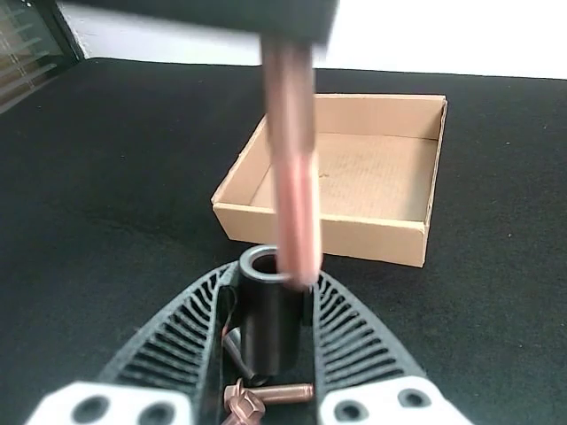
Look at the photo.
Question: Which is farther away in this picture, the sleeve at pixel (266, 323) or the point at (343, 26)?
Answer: Probably the point at (343, 26).

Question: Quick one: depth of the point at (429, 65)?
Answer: 45.2 centimeters.

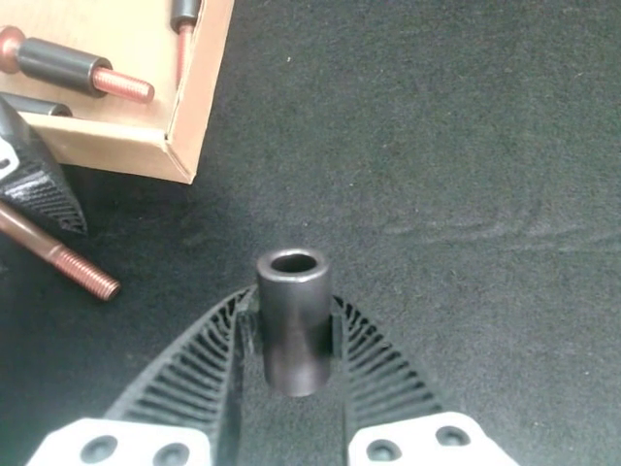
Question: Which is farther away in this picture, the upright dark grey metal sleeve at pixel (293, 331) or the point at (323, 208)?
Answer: Probably the point at (323, 208).

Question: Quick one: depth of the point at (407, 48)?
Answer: 22.2 centimeters.

